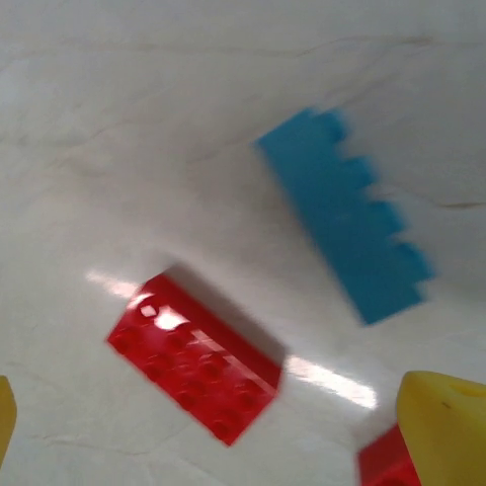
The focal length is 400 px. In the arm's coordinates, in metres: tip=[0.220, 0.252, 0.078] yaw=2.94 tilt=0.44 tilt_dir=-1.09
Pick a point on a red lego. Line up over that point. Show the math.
Red lego: at (185, 349)
Where the gripper would land: (252, 313)
Error right in the picture: about -0.021 m
Error up in the picture: about -0.010 m
Picture right, in the arm's axes = (cos(yaw), sin(yaw)) = (cos(2.94), sin(2.94)) = (-0.980, 0.200)
Picture up, in the arm's axes = (-sin(yaw), cos(yaw)) = (-0.200, -0.980)
Move = error right * picture right + error up * picture up = -0.021 * (-0.980, 0.200) + (-0.010) * (-0.200, -0.980) = (0.023, 0.006) m
New position = tip + move = (0.220, 0.252) + (0.023, 0.006) = (0.243, 0.258) m
Distance to move = sqrt(0.023^2 + 0.006^2) = 0.024 m
Already lined up (within 0.02 m)? 0.024 >= 0.02, so no
